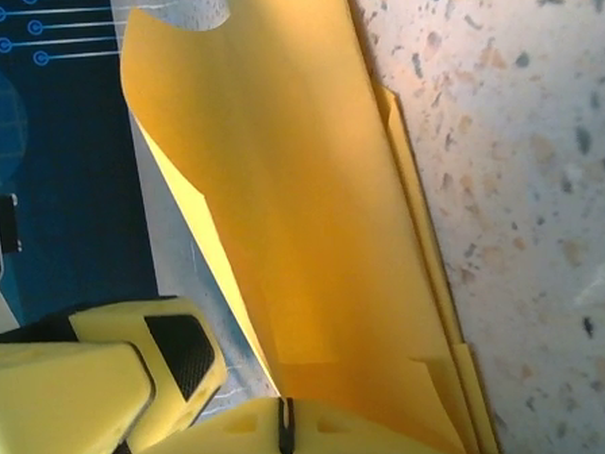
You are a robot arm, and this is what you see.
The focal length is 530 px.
camera-to-paper near <280, 173> distance ... 10.8cm
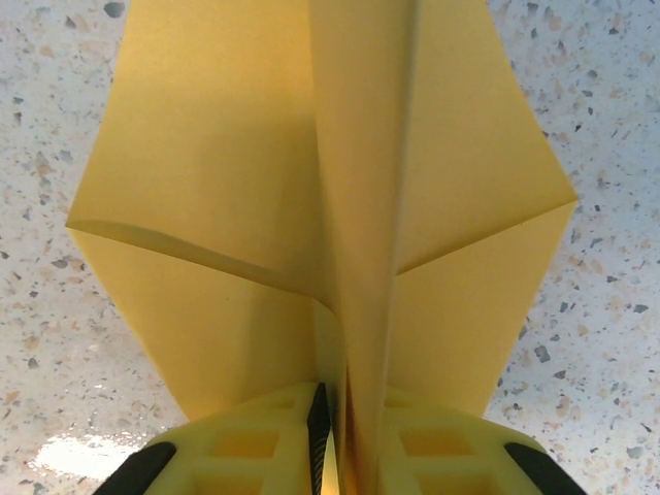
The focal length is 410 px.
camera-to-pixel <139, 393> distance ... 8.8cm
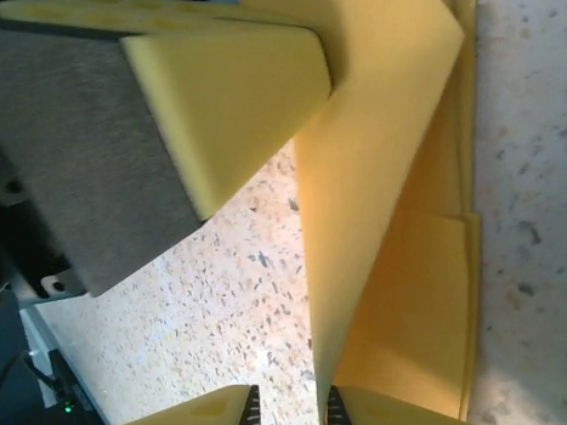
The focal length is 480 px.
camera-to-paper near <383, 154> distance ... 9.7cm
